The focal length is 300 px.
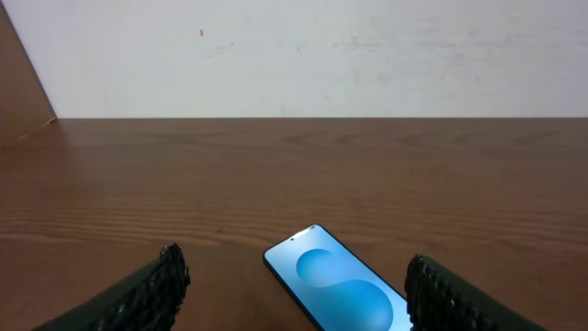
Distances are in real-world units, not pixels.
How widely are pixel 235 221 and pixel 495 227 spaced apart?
0.991 ft

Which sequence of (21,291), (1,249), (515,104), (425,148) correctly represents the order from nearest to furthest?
(21,291) → (1,249) → (425,148) → (515,104)

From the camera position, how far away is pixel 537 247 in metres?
0.31

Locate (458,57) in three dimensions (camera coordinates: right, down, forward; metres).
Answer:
(0.299, -0.200, 0.546)

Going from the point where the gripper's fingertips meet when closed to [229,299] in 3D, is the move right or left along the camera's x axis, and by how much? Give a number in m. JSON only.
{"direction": "left", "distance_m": 0.060}

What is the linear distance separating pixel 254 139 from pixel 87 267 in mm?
314

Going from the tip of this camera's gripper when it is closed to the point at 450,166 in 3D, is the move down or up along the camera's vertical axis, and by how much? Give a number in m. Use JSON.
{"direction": "up", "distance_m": 0.032}

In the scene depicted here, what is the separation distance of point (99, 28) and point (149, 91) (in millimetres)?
135

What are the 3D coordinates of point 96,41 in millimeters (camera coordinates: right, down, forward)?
(-383, -236, 563)

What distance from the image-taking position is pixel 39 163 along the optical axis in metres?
0.49

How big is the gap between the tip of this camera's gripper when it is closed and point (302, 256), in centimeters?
21.2

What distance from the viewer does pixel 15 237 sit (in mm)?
343

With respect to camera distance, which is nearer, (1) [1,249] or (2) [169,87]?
(1) [1,249]

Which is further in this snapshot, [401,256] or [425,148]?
[425,148]

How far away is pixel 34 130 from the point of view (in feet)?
1.98

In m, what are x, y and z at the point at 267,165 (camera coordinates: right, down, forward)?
(-0.044, 0.000, 0.462)

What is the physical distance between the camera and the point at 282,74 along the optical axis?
1.892 feet

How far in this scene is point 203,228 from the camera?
13.77 inches

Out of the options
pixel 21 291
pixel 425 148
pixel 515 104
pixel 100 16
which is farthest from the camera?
pixel 515 104

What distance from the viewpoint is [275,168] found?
0.46 meters

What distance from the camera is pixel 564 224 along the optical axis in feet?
1.11

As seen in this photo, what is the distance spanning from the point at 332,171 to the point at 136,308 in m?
0.38

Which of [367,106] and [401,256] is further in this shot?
[367,106]

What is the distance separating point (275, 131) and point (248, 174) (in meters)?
0.15

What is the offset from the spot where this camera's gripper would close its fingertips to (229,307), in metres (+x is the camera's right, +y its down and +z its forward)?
(-0.059, 0.092, 0.169)

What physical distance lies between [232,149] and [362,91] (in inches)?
10.91

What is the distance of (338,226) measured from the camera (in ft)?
1.14
